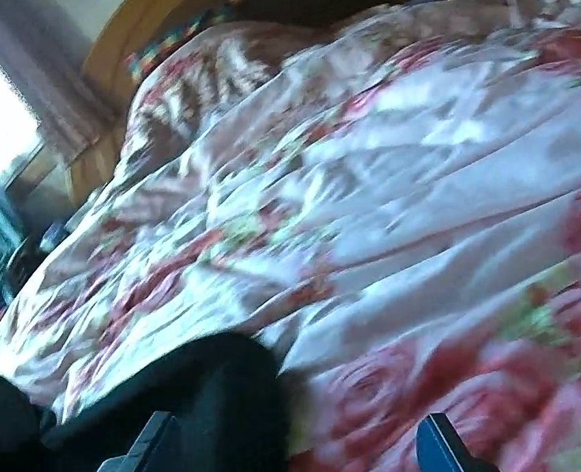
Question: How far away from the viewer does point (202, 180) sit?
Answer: 69.3 centimeters

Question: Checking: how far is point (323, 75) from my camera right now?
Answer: 64.1 centimeters

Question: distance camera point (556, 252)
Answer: 17.5 centimeters

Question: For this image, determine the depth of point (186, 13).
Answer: 155.8 centimeters

